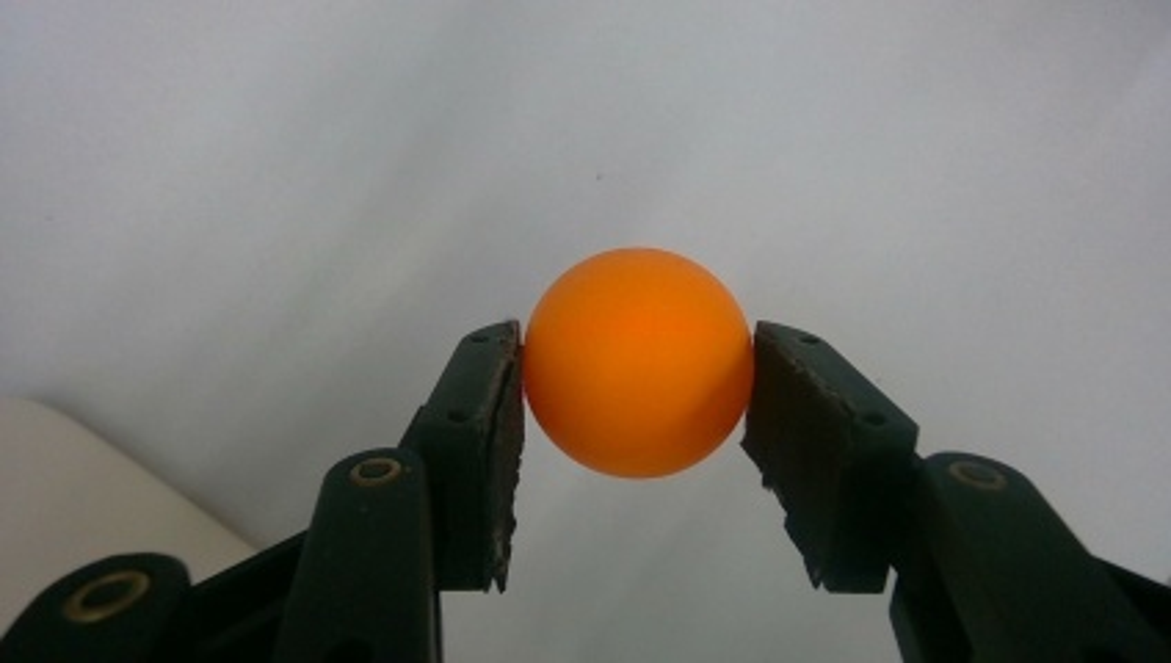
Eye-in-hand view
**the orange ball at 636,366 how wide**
3.5 centimetres

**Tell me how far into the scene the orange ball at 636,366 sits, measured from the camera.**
8.1 centimetres

